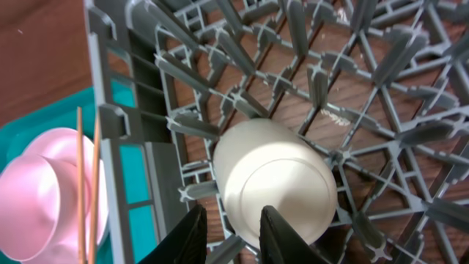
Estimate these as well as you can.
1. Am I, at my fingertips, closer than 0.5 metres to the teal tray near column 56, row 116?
Yes.
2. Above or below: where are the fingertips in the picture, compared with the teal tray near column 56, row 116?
The fingertips appear below the teal tray near column 56, row 116 in the picture.
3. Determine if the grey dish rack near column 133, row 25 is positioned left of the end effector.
Yes.
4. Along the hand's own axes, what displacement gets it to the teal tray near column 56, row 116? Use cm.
In the end effector's own frame, reaching the teal tray near column 56, row 116 takes a move of 26.2 centimetres to the left, 5.3 centimetres down and 25.2 centimetres forward.
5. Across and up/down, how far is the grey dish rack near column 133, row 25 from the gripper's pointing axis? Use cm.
You'd move 10.7 centimetres to the left and 6.9 centimetres up.
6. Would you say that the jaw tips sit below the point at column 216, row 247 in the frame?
No.
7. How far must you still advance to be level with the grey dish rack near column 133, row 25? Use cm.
Around 20.2 centimetres to go.
